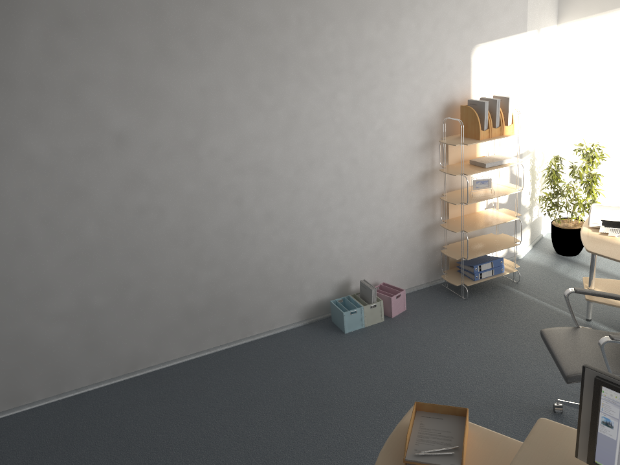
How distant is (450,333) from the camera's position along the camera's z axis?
14.9ft

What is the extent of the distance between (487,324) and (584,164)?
7.53ft

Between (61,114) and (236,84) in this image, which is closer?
(61,114)

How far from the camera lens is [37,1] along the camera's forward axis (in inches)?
136

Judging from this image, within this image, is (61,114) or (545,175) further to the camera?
(545,175)

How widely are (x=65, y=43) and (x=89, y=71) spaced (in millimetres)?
215

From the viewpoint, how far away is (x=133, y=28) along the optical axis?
371cm

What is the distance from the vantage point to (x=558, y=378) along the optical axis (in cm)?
390

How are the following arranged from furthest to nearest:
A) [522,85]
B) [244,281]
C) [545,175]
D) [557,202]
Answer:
1. [545,175]
2. [557,202]
3. [522,85]
4. [244,281]

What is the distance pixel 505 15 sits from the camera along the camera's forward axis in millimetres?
4843

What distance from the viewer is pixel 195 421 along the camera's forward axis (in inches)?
151

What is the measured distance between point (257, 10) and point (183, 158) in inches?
45.7

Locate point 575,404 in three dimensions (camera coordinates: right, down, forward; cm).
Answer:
(161, 104, 351)

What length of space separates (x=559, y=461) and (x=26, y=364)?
3.53 metres

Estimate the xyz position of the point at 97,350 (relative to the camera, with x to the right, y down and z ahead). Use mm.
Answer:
(-1573, 873, 4243)

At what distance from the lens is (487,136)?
467 cm

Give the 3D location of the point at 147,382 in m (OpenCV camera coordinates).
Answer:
(-1.22, 1.12, 4.31)

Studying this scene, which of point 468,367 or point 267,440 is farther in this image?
point 468,367

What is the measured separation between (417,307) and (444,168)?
1226 mm

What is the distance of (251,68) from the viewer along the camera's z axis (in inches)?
161

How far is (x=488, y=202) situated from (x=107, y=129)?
3.41 metres

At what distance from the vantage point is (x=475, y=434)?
2.44m

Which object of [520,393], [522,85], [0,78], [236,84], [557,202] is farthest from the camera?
[557,202]
